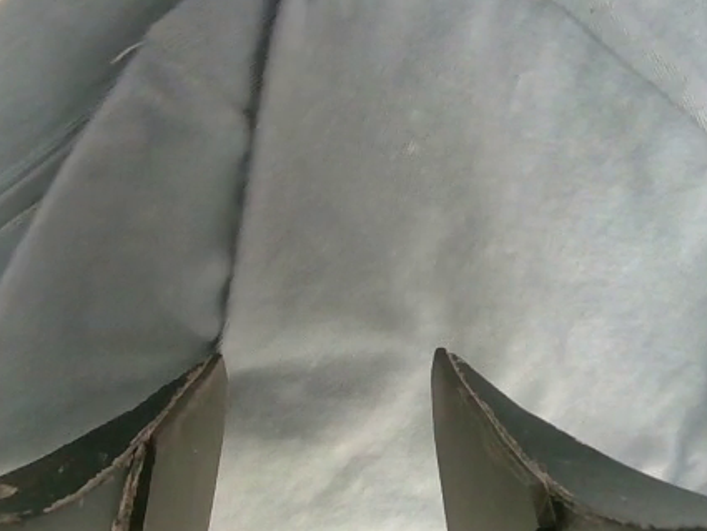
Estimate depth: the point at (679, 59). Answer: The camera is 0.179 metres from the point at (679, 59).
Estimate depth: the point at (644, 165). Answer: The camera is 0.188 metres from the point at (644, 165).
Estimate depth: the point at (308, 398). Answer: The camera is 0.167 metres from the point at (308, 398).
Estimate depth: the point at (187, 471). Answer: The camera is 0.108 metres from the point at (187, 471).
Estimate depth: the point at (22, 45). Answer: The camera is 0.118 metres from the point at (22, 45).
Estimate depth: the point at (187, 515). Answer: The camera is 0.108 metres from the point at (187, 515).
